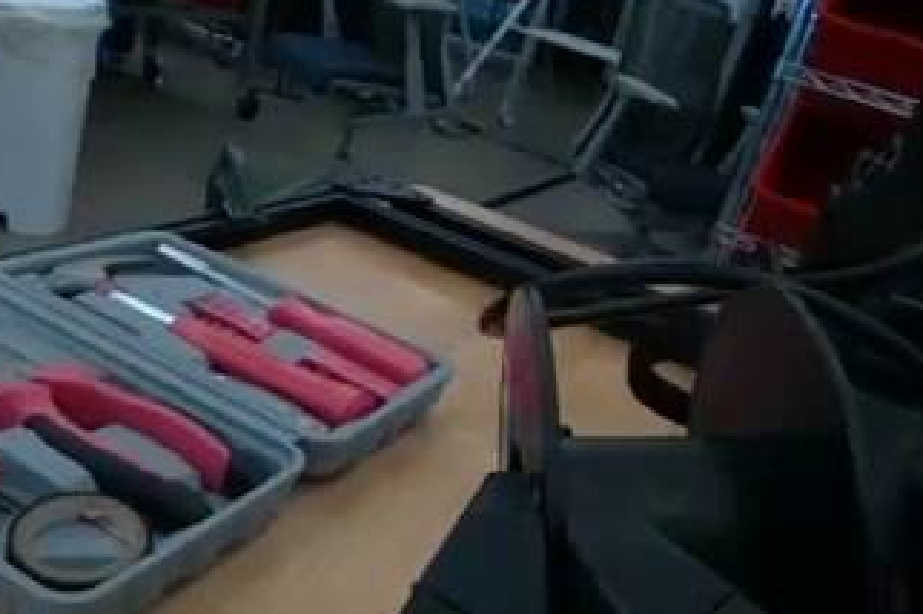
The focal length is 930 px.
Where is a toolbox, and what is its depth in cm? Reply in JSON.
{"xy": [113, 288], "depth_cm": 45.9}
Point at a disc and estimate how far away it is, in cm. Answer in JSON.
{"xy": [81, 535], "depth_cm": 29.4}
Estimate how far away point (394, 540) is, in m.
0.366
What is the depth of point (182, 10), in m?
3.582
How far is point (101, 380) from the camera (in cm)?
37.4
